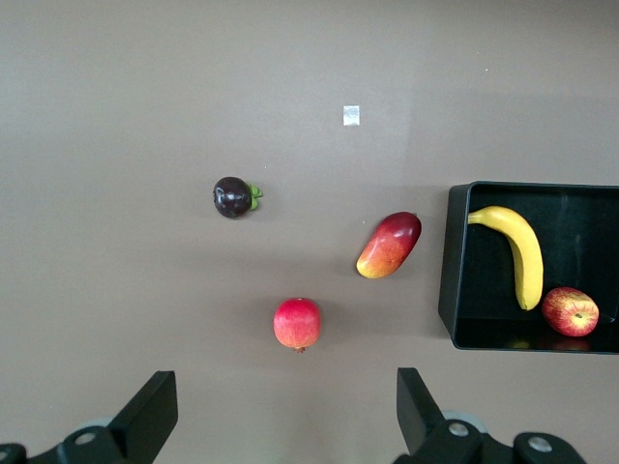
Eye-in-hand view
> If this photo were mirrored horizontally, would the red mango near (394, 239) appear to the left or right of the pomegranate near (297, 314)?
Left
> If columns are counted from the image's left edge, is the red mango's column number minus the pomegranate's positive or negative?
Positive
